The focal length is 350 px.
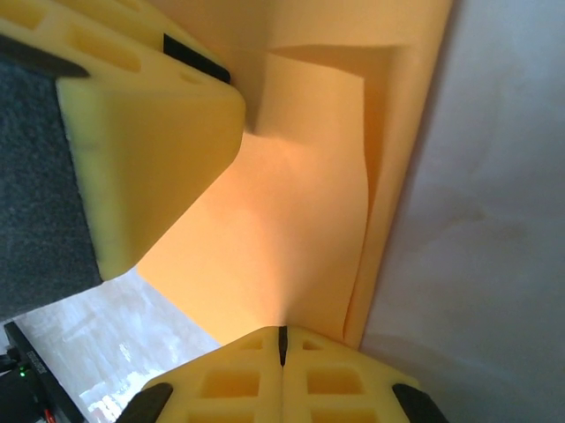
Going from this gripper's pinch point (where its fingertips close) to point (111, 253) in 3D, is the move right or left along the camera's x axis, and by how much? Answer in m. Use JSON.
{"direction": "left", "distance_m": 0.028}

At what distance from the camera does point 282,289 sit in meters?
0.091

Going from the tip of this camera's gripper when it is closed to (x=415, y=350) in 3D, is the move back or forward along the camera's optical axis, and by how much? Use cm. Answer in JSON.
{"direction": "back", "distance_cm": 2.2}

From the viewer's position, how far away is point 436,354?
0.068m

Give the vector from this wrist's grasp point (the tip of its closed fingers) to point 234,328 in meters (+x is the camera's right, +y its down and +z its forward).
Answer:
(-0.016, 0.001, 0.018)

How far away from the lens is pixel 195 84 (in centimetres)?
6.1

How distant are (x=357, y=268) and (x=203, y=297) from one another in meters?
0.063

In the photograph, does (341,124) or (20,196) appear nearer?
(20,196)

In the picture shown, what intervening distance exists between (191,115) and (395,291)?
0.051 m

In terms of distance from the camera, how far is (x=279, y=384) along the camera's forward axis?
0.208 ft

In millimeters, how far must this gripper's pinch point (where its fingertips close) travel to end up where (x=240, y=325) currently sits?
20

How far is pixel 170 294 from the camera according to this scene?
0.134 m

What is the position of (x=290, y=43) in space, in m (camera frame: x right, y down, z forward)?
(0.001, -0.034, 0.069)

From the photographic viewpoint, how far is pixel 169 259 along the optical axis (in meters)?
0.126

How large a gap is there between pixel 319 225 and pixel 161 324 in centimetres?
10.2

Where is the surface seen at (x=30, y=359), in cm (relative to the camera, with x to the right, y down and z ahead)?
(-28.1, 16.1, 38.2)

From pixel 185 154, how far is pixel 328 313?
0.050 m

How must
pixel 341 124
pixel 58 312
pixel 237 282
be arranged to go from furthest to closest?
pixel 58 312 → pixel 237 282 → pixel 341 124

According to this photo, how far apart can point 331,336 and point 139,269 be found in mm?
94

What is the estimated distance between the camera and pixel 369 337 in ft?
0.255

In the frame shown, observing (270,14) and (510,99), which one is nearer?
(510,99)

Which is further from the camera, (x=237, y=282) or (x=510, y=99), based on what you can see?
(x=237, y=282)

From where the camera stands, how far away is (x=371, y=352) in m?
0.079

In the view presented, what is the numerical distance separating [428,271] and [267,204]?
0.131 ft

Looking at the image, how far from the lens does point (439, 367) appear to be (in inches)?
2.71

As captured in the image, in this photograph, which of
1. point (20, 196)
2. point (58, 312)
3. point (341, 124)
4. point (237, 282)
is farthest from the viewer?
point (58, 312)

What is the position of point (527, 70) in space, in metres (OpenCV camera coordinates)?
(0.034, -0.020, 0.047)
